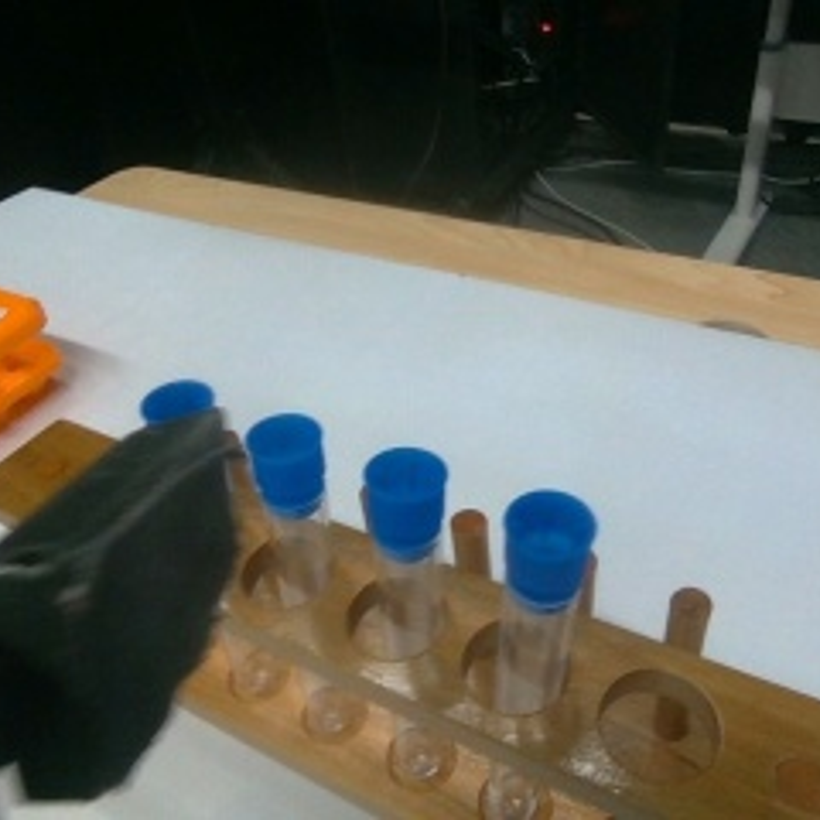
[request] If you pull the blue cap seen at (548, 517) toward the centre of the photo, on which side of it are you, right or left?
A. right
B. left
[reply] B.
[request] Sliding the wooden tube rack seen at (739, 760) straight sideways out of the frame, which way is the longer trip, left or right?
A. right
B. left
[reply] B.
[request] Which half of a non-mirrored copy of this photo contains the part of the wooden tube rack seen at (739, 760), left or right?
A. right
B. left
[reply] A.
